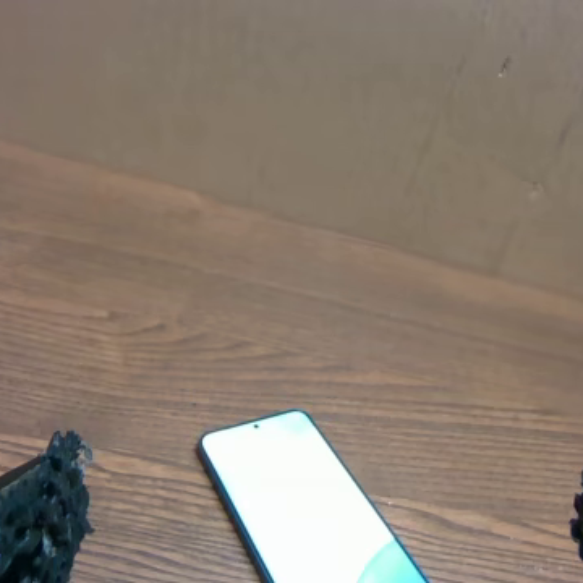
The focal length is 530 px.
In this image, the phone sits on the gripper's left.
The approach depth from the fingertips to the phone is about 136 millimetres.
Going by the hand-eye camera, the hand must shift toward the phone down.
